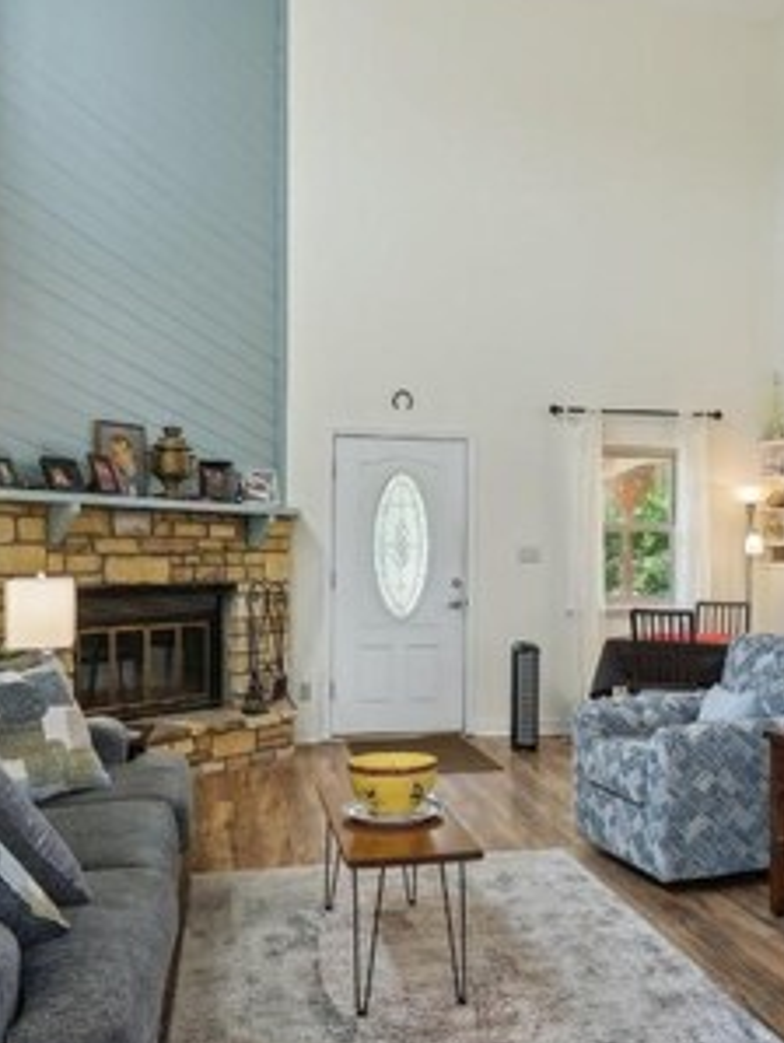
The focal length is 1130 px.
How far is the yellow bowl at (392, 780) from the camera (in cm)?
327.3
